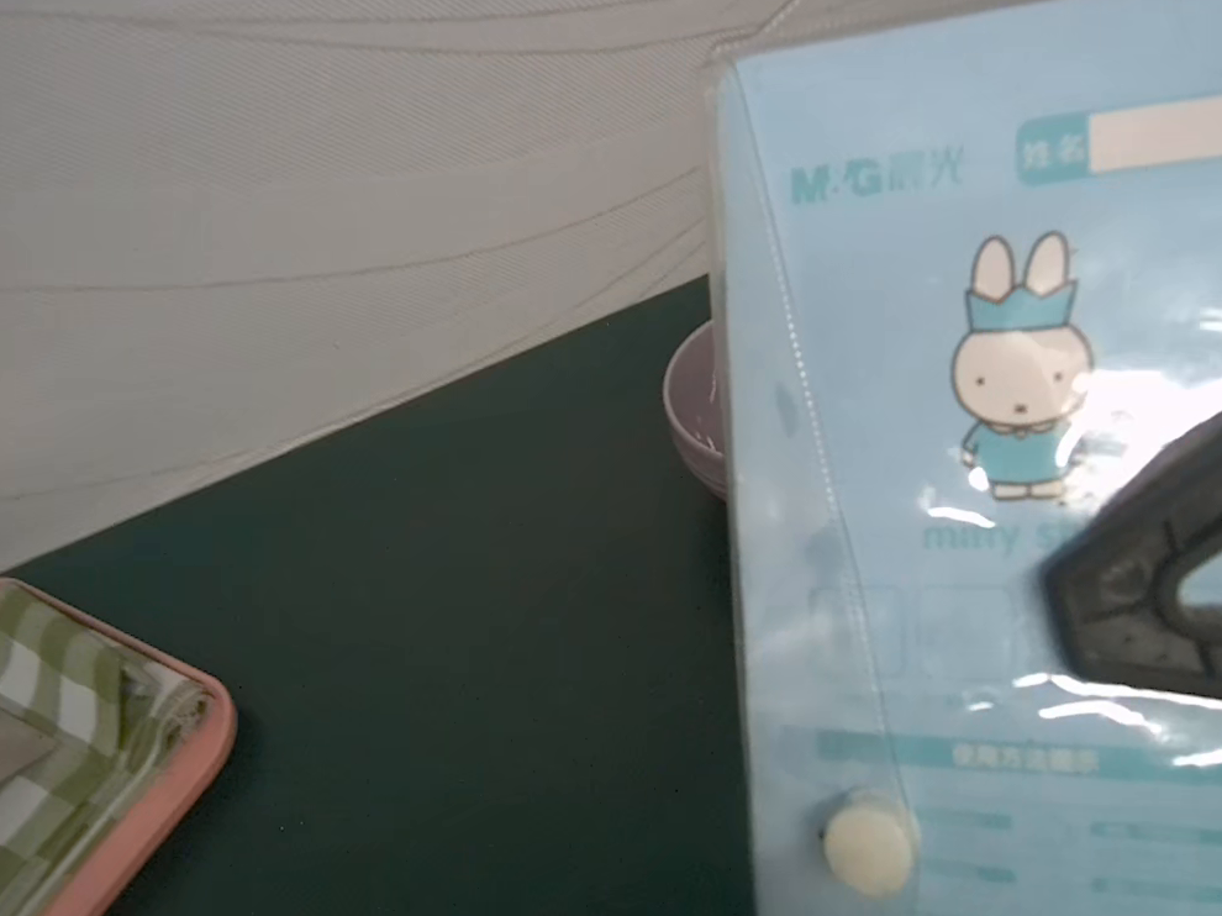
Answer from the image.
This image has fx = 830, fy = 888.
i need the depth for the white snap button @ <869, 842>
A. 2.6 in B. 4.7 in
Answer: B.
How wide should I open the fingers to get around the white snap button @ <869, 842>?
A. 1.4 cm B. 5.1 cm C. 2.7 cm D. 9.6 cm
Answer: A.
